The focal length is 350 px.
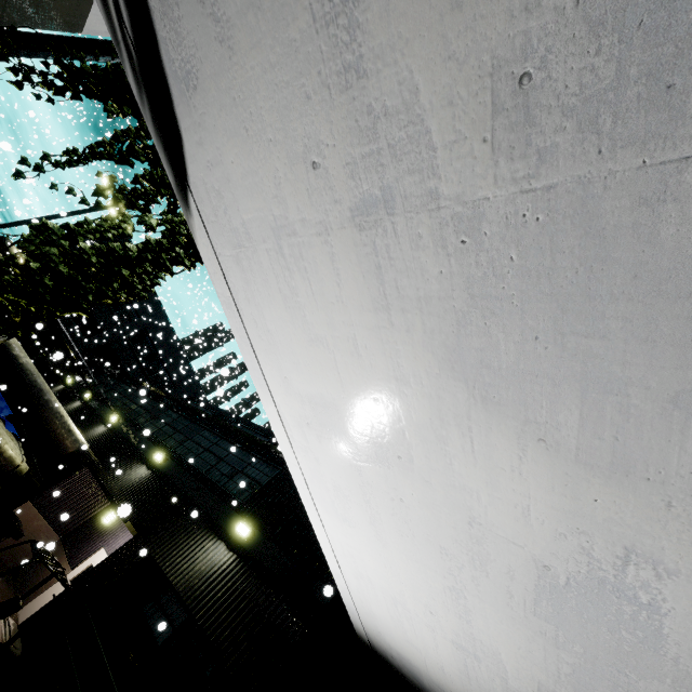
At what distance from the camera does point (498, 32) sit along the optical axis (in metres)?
1.13

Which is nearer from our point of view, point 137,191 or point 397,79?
point 397,79

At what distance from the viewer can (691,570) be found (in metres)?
1.52

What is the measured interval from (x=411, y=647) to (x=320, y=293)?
4.45 m

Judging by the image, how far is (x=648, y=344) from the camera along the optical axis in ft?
4.09

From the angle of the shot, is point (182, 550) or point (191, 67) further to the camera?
point (182, 550)

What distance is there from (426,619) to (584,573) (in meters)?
2.25

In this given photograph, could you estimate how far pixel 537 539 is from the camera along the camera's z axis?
2.02 metres

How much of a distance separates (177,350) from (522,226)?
128 feet

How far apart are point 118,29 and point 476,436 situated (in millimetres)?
3613

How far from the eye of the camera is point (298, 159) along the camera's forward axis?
1.91 meters

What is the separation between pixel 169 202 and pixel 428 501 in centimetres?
317

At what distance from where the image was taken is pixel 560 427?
161 centimetres

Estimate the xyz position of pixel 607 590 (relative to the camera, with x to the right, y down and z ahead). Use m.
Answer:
(1.41, 1.32, 1.87)

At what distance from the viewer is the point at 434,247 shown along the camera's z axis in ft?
5.31

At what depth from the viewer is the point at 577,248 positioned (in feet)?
4.11

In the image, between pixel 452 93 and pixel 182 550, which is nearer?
pixel 452 93

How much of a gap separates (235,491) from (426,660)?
7.74 meters

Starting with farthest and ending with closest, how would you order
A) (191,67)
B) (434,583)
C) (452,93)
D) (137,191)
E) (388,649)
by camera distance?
1. (388,649)
2. (434,583)
3. (137,191)
4. (191,67)
5. (452,93)

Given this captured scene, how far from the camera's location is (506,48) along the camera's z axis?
1135 millimetres

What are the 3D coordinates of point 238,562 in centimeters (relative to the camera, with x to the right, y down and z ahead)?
(-249, 501, 799)

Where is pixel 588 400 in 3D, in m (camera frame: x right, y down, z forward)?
(1.03, 0.23, 1.47)

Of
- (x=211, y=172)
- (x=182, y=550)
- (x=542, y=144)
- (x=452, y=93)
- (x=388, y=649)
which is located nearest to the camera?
(x=542, y=144)
